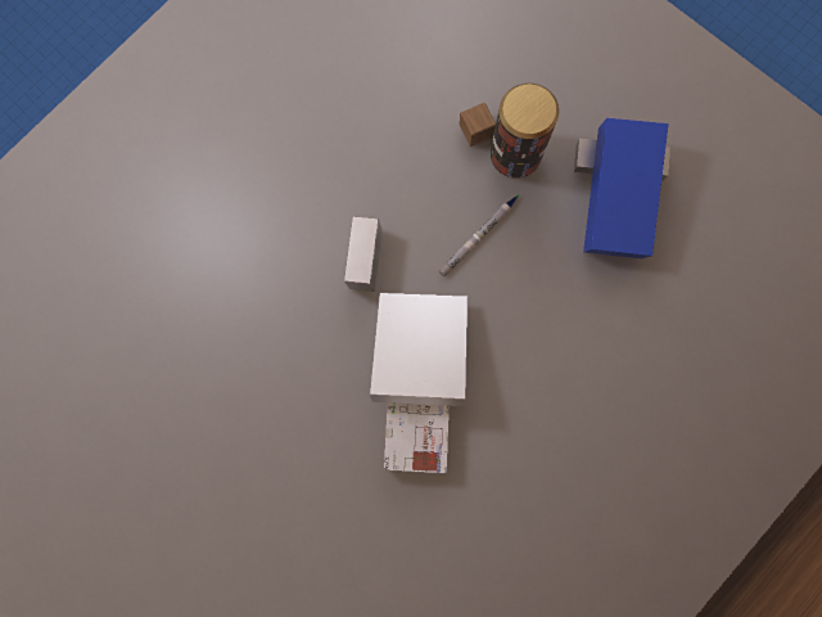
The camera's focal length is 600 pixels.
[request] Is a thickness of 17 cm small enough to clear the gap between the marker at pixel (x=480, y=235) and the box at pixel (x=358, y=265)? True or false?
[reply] False.
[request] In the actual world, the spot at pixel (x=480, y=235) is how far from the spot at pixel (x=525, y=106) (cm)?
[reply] 17
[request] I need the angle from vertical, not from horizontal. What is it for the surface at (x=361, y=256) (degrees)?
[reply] 90
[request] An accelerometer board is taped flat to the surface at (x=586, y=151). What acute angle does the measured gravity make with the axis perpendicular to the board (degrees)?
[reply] 1
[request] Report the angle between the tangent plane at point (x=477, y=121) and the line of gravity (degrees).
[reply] 90
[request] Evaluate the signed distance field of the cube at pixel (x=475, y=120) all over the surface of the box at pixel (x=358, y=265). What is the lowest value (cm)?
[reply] 16
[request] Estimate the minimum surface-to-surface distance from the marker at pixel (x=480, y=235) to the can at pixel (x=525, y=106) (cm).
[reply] 2
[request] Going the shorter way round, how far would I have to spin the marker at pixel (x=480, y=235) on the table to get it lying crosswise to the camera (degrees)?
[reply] 46
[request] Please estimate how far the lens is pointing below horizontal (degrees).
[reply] 80
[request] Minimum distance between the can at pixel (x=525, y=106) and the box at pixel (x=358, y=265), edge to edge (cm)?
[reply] 17
